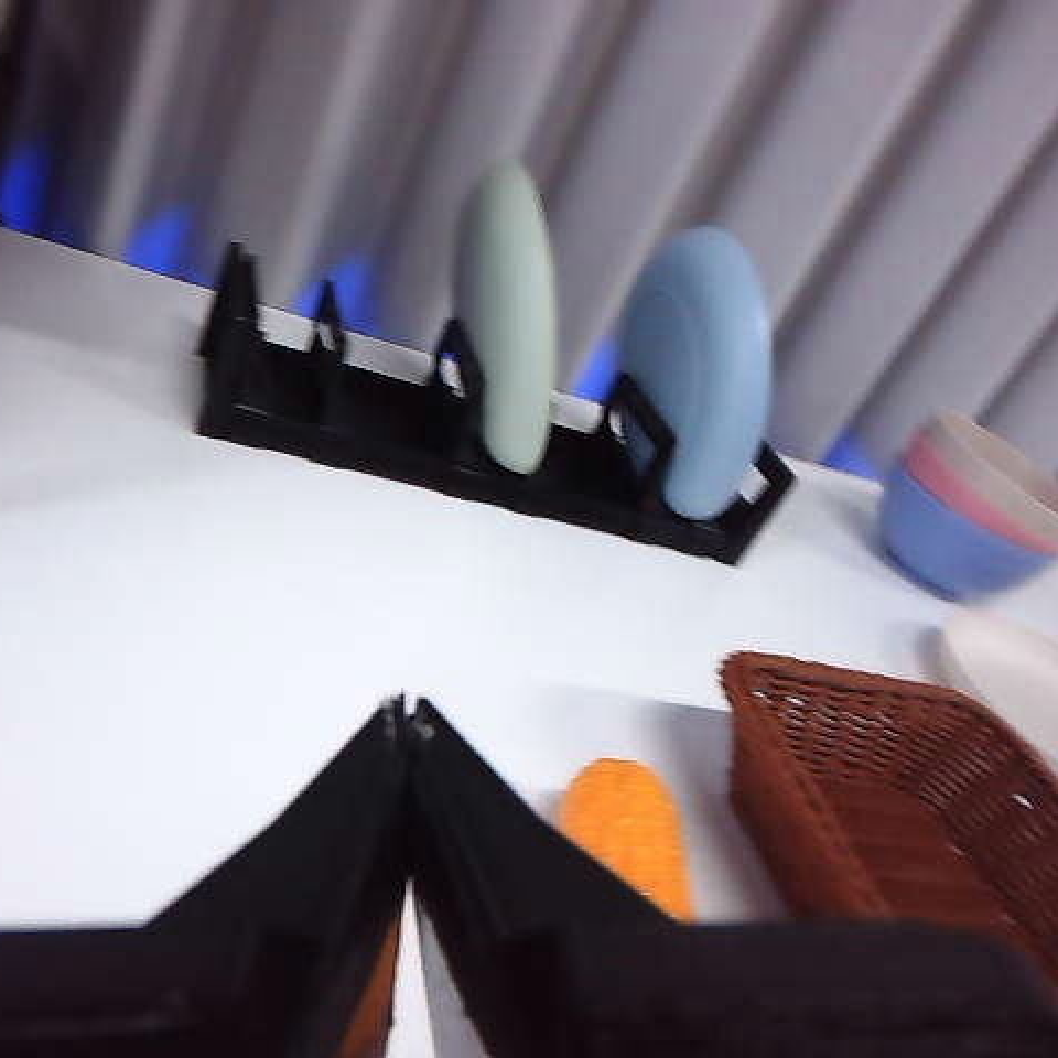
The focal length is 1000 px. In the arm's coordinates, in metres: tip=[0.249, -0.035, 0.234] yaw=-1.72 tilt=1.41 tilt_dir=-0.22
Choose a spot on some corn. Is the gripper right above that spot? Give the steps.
Corn: pixel (631, 829)
Going straight down, the gripper lands: below the picture
Error right in the picture ≈ 0.153 m
Error up in the picture ≈ 0.168 m
Picture right, in the arm's axes = (cos(yaw), sin(yaw)) = (cos(-1.72), sin(-1.72)) = (-0.149, -0.989)
Picture up, in the arm's axes = (-sin(yaw), cos(yaw)) = (0.989, -0.149)
Move = error right × picture right + error up × picture up = 0.153 × (-0.149, -0.989) + 0.168 × (0.989, -0.149) = (0.143, -0.176) m
New position = tip + move = (0.249, -0.035) + (0.143, -0.176) = (0.392, -0.211) m
Distance to move = √(0.143² + (-0.176)²) = 0.227 m
Lined up (within 0.02 m)? 0.227 ≥ 0.02, so no
